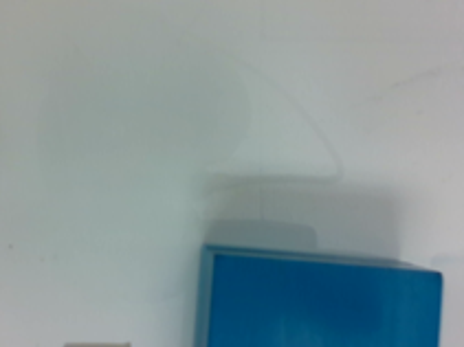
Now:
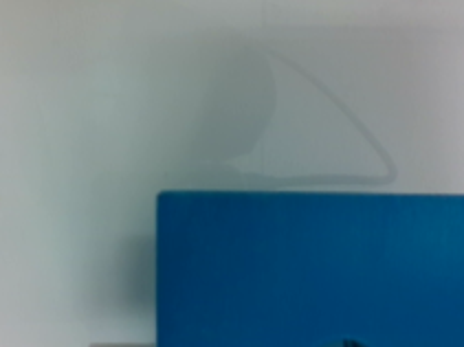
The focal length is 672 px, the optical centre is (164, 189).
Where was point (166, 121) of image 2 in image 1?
[190, 197]
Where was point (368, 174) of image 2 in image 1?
[345, 236]
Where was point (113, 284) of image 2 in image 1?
[149, 321]
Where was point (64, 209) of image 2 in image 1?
[113, 265]
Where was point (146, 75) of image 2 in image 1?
[175, 162]
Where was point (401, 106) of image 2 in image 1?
[370, 184]
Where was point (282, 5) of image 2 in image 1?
[279, 108]
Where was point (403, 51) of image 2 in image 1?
[372, 142]
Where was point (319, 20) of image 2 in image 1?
[307, 119]
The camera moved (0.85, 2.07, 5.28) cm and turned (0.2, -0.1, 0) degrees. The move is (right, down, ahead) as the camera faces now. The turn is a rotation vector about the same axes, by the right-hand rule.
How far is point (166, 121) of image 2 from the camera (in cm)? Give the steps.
Same point in image 1: (190, 197)
Lens distortion: small
Without the rotation = (190, 197) rotated by (-0.2, 0.1, 0) degrees = (191, 199)
Parallax in y = 199 - 121 = 78 px
Pixels from centre = 199 - 189 = 10 px
Depth = (focal length * move down - pixels from centre * move ahead) / parallax = (672 * 2.07 - 10 * 5.28) / 78 = (1391.04 - 52.8) / 78 = 1338.24 / 78 = 17.2 cm
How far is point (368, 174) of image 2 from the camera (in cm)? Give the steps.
Same point in image 1: (345, 236)
Lens distortion: small
Without the rotation = (345, 236) rotated by (-0.2, 0.1, 0) degrees = (346, 238)
Parallax in y = 238 - 174 = 64 px
Pixels from centre = 238 - 189 = 49 px
Depth = (focal length * move down - pixels from centre * move ahead) / parallax = (672 * 2.07 - 49 * 5.28) / 64 = (1391.04 - 258.72) / 64 = 1132.32 / 64 = 17.7 cm
